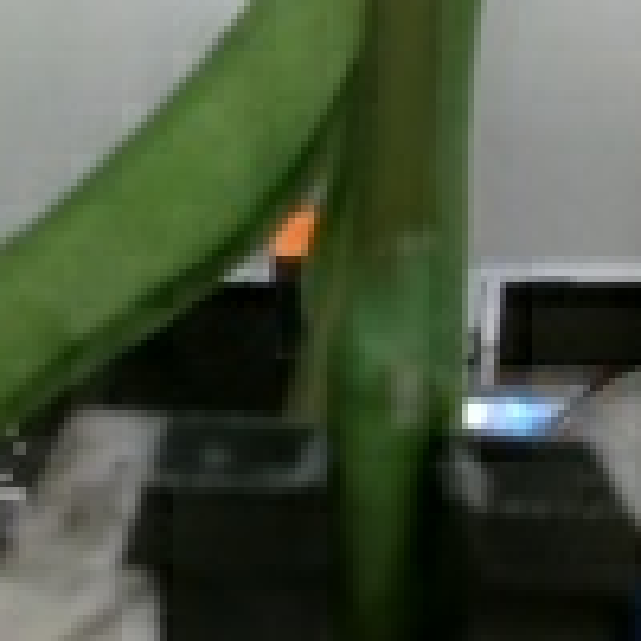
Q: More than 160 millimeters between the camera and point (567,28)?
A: yes
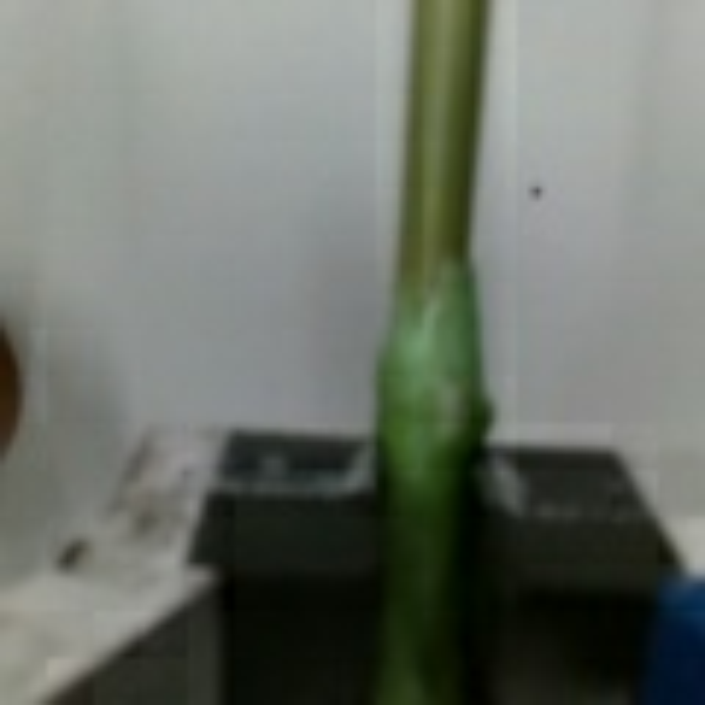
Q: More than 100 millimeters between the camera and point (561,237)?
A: yes
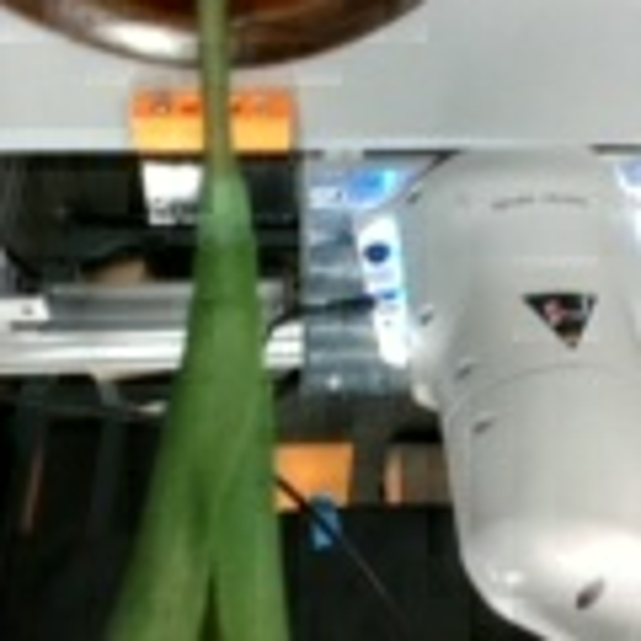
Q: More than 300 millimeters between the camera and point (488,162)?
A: yes
